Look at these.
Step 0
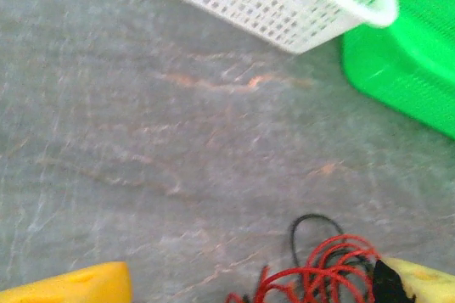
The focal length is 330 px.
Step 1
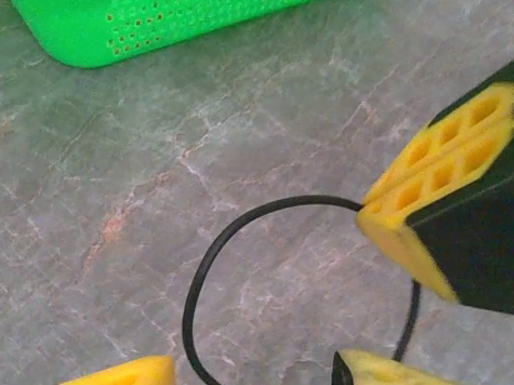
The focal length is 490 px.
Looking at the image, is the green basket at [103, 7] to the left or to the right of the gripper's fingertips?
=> left
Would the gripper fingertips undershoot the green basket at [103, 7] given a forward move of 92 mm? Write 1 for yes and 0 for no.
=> 1
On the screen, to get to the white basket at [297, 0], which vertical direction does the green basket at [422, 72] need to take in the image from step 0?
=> up
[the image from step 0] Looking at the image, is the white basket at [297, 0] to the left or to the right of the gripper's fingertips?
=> right
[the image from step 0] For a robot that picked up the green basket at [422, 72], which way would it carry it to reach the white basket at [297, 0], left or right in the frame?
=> left
